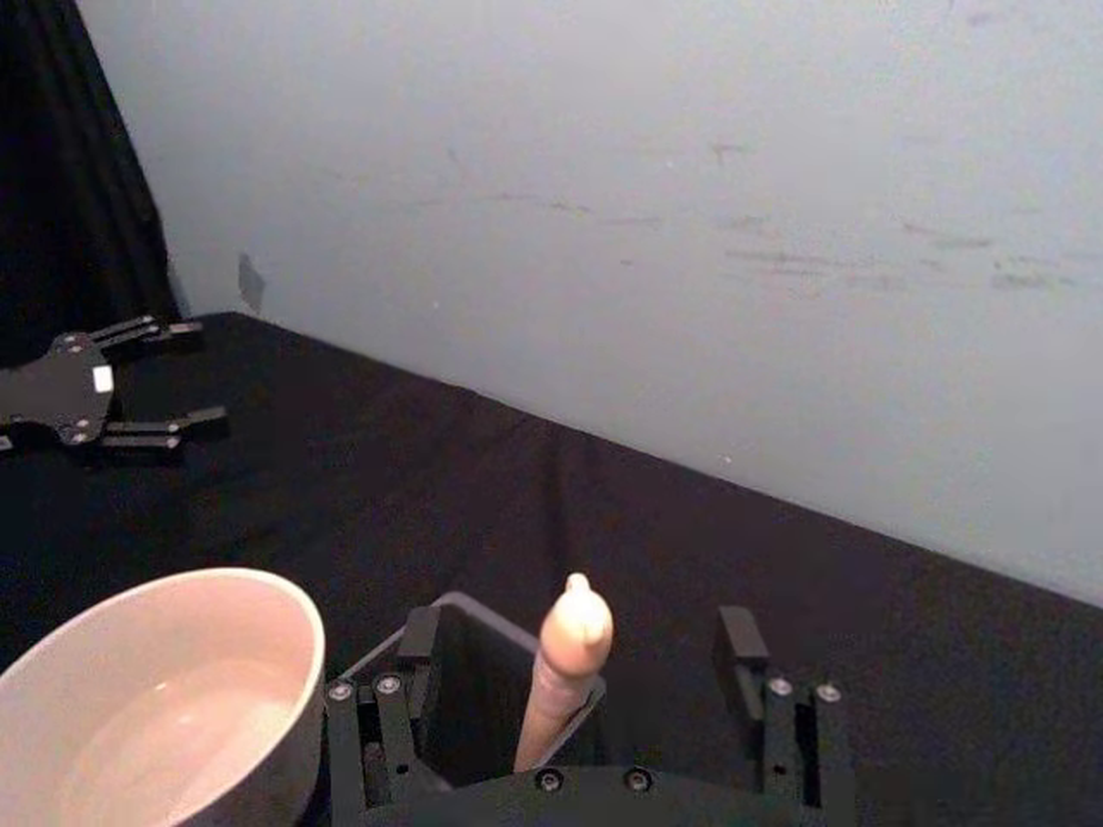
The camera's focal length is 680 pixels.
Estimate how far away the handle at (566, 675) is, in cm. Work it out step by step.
Physical span ≈ 1.5 cm
Edges: (534, 669), (593, 681)
Span in pixels = √((593 - 534)² + (681 - 669)²) = 60 px
Depth = focal length · physical span / span in pixels = 680 · 1.5 / 60 = 17.0 cm
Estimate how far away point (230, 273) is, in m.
0.831
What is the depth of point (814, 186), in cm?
36.1
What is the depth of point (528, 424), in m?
0.551
